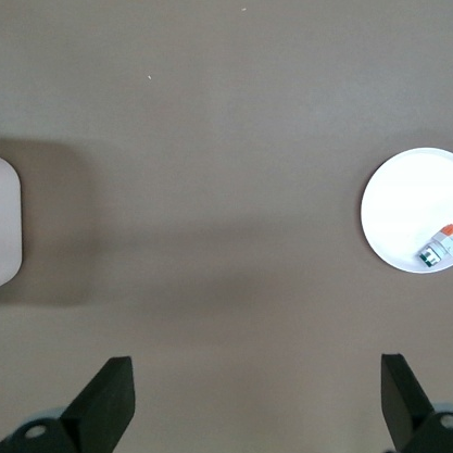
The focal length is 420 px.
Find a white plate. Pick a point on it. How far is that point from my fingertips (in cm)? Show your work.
Where the fingertips would meet: at (257, 363), depth ≈ 16.4 cm
White plate: at (426, 189), depth ≈ 62.3 cm
Forward = object depth − fingertip depth = 62.3 − 16.4 = 45.9 cm
Right of the fingertips ≈ 22.1 cm
Down from the fingertips ≈ -9.0 cm
Total distance = √(forward² + right² + down²) = √(45.9² + 22.1² + (-9.0)²) = 51.7 cm
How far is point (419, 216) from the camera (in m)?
0.628
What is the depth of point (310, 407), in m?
0.669
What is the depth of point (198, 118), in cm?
61.6
